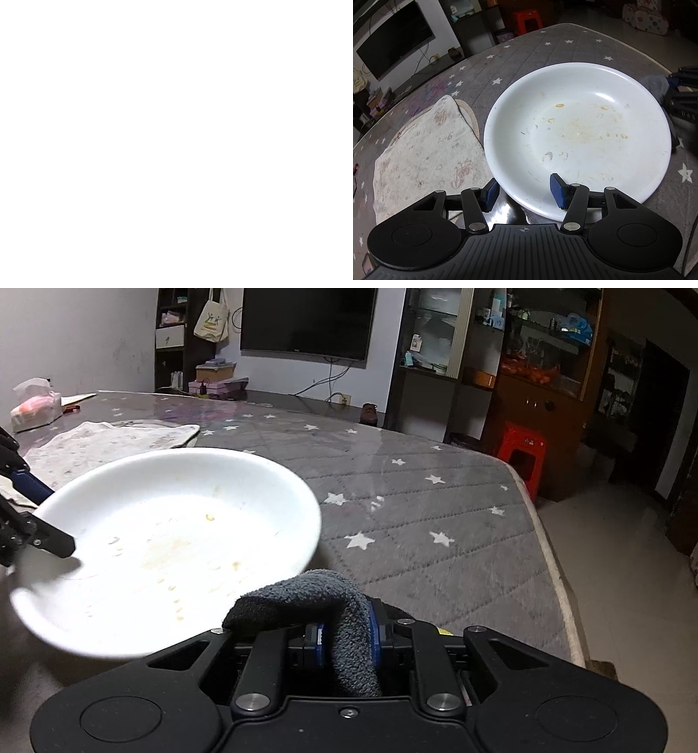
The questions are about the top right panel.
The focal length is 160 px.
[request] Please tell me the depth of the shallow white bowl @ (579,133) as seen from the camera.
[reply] About 7.9 inches
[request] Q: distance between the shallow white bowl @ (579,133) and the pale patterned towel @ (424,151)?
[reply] About 10.8 inches
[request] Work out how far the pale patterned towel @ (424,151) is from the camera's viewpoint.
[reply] About 10.5 inches
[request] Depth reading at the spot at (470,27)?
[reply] About 62.2 inches
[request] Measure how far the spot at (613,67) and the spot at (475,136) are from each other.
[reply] About 11.8 inches
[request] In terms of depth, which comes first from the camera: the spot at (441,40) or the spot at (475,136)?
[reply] The spot at (475,136)
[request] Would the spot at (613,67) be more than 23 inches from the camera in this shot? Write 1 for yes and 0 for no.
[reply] 0
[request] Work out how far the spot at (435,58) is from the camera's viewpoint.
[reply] About 69.4 inches
